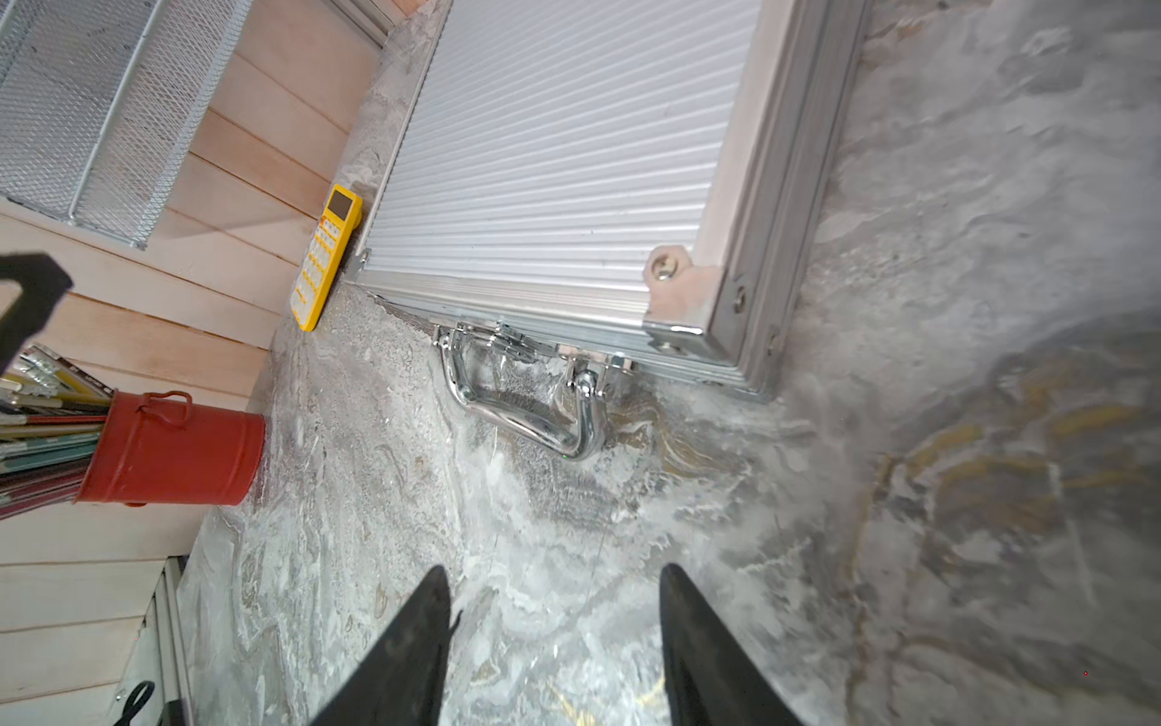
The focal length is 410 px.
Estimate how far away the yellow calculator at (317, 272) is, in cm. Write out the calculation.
Real span ≈ 13.9 cm
Edges: (297, 320), (351, 192)
Apparent span = √((351 − 297)² + (320 − 192)²) = 139 px
Distance = focal length × real span / apparent span = 410 × 13.9 / 139 = 41.0 cm
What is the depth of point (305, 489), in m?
0.337
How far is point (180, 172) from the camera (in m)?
0.458
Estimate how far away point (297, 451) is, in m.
0.369
